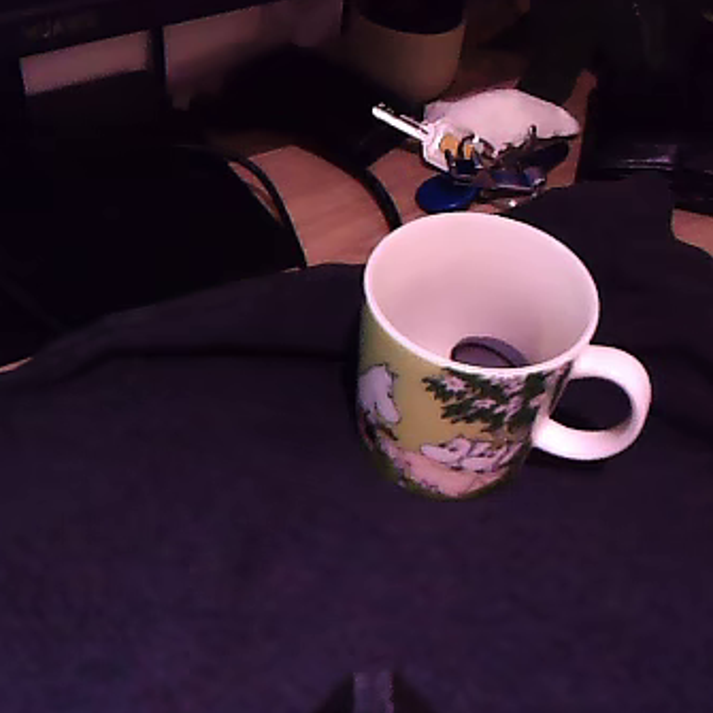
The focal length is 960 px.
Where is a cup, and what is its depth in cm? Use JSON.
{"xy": [475, 282], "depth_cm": 37.0}
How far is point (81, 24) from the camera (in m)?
0.357
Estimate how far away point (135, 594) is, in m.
0.334
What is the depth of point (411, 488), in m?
0.373
